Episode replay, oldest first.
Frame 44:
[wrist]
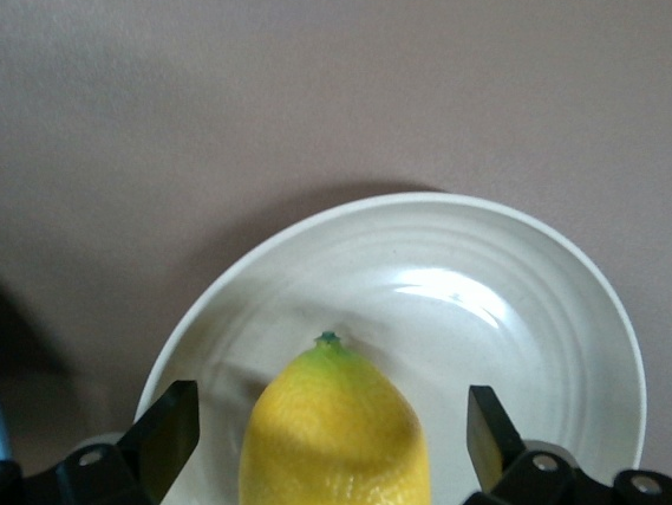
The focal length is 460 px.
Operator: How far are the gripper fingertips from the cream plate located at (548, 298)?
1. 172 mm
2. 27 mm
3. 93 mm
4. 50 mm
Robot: 3
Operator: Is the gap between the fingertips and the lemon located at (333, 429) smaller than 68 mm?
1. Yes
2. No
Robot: 1
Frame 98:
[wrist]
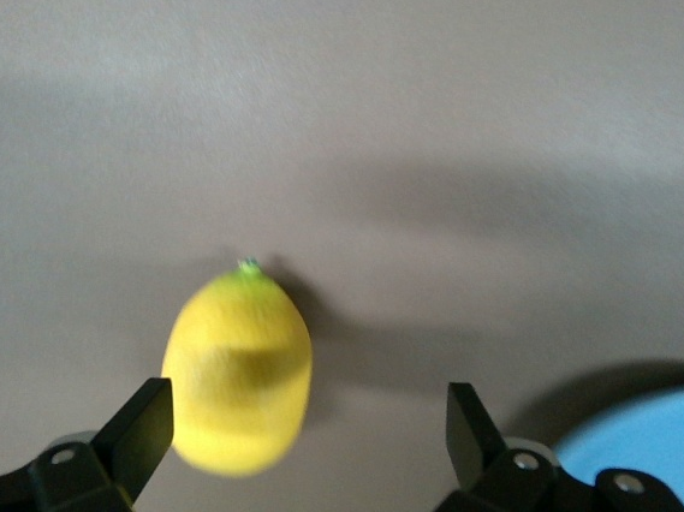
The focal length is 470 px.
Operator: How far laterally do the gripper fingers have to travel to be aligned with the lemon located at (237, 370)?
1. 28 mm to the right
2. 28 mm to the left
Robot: 2
